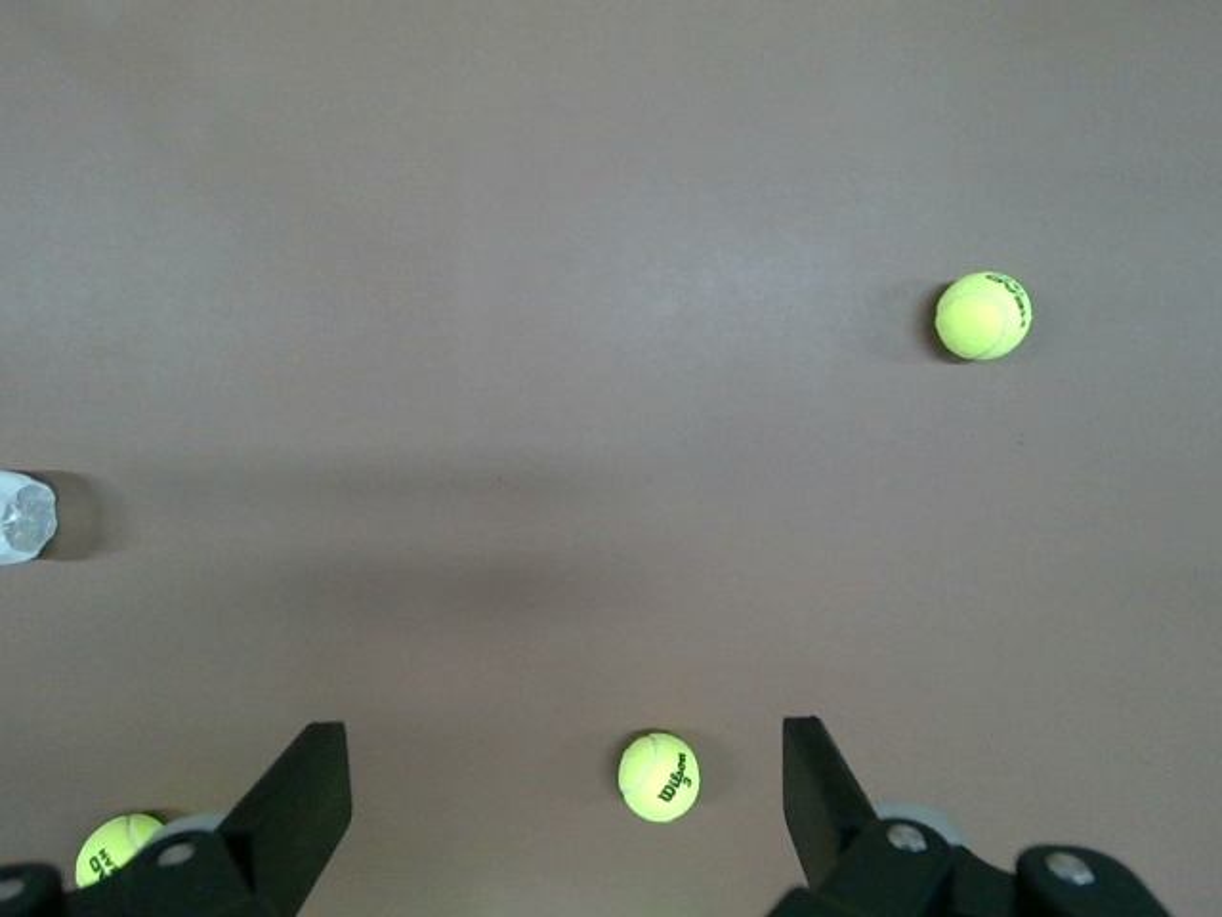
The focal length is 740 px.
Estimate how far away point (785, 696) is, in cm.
64.8
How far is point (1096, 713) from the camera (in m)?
0.654
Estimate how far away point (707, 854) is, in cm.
67.0
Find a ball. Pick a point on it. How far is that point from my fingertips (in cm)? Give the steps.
Where the fingertips would meet: at (566, 730), depth ~ 16.4 cm
Ball: at (982, 319), depth ~ 55.1 cm
Forward = object depth - fingertip depth = 55.1 - 16.4 = 38.7 cm
Right of the fingertips ~ 28.6 cm
Down from the fingertips ~ -16.6 cm
Total distance = sqrt(forward**2 + right**2 + down**2) = sqrt(38.7**2 + 28.6**2 + (-16.6)**2) = 50.9 cm
